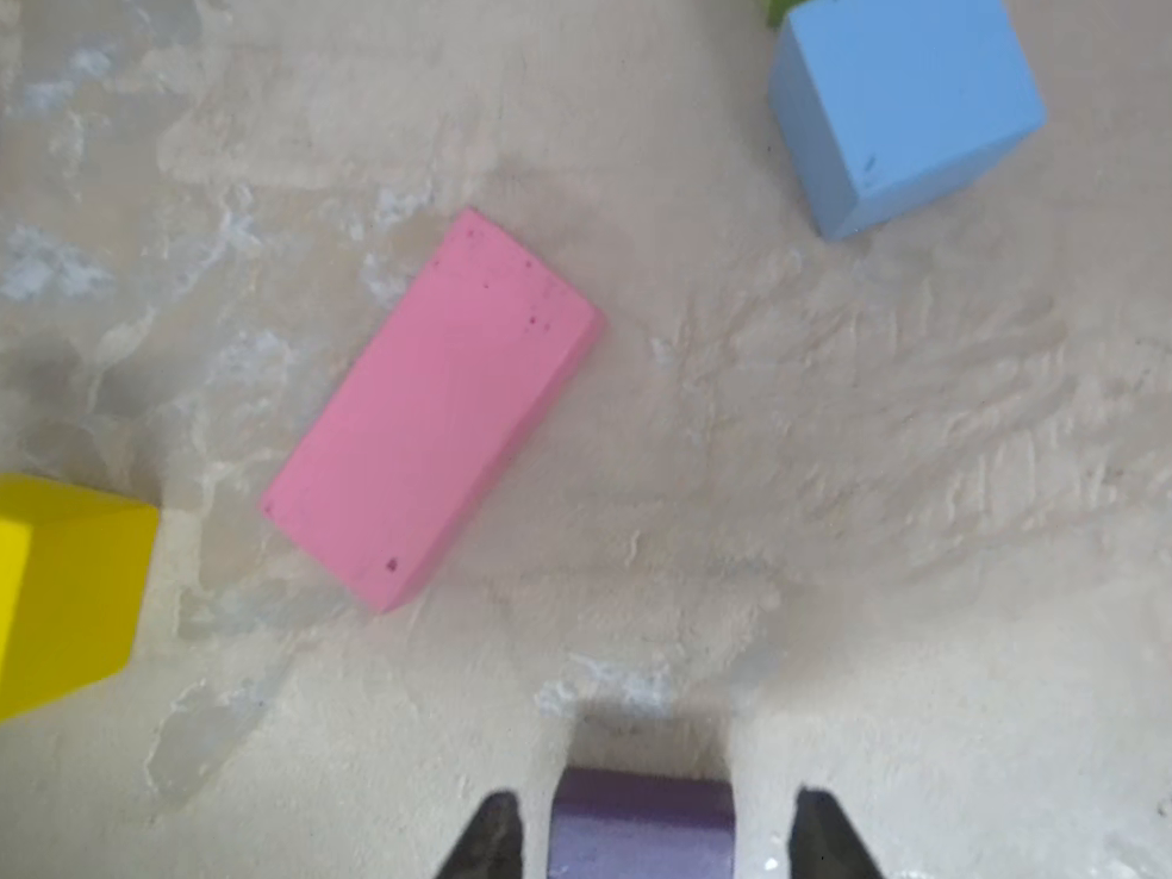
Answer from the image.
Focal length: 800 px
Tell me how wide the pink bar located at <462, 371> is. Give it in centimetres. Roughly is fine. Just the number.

3

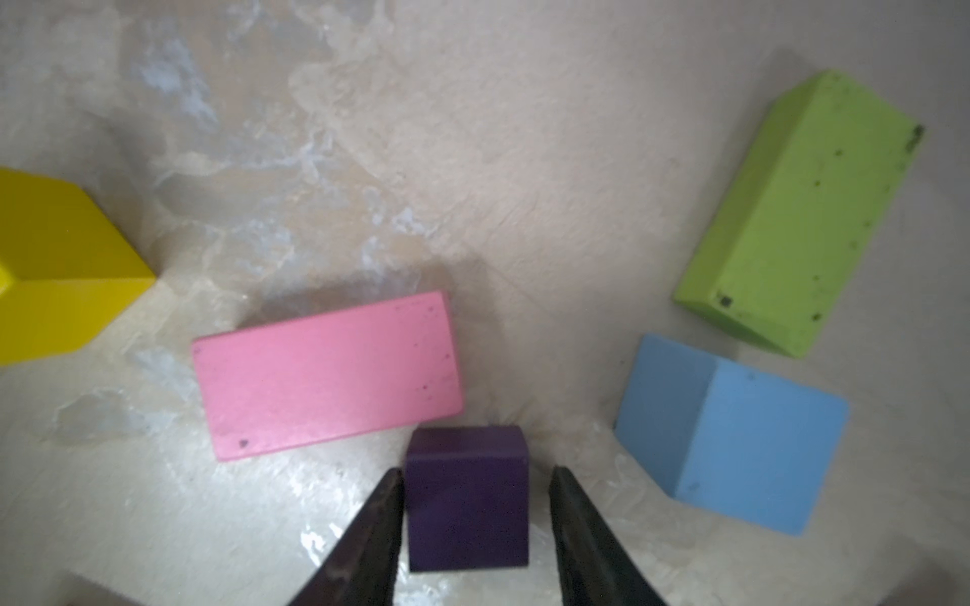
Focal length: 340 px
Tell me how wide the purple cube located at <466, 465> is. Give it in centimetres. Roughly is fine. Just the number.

3

